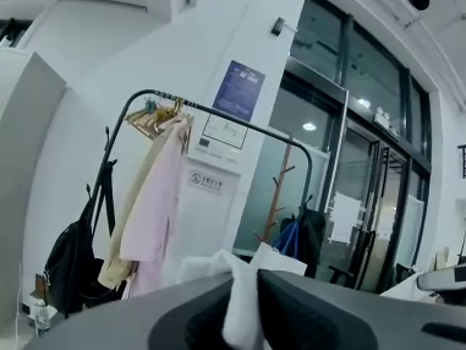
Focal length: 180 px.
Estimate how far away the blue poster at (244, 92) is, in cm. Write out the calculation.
True size ≈ 29.5 cm
Edge pixels: (221, 83), (257, 98)
Size in pixels = √((257 - 221)² + (98 - 83)²) = 39 px
Depth = focal length · true size / size in pixels = 180 · 29.5 / 39 = 136.2 cm
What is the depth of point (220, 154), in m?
1.25
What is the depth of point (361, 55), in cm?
251.6
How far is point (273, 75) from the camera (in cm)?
142.1
